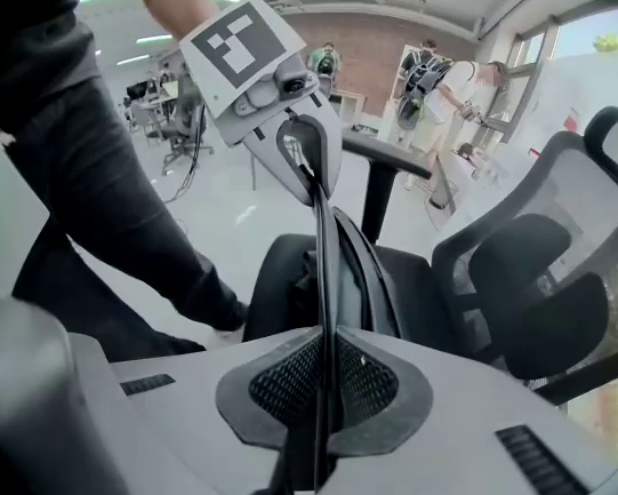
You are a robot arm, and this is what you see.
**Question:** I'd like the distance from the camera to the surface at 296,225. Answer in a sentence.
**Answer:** From the lens, the surface at 296,225 is about 117.0 centimetres away.

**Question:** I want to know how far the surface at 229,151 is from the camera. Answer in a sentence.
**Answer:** The depth of the surface at 229,151 is 187.0 centimetres.

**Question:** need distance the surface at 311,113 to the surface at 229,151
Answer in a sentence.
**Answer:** A string stretched from the surface at 311,113 to the surface at 229,151 would measure 224.8 centimetres.

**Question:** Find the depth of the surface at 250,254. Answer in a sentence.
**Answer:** The z-distance from the camera to the surface at 250,254 is 101.3 centimetres.

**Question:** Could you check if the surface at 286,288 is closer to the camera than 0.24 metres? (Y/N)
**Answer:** N

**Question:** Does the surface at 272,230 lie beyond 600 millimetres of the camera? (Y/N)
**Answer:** Y

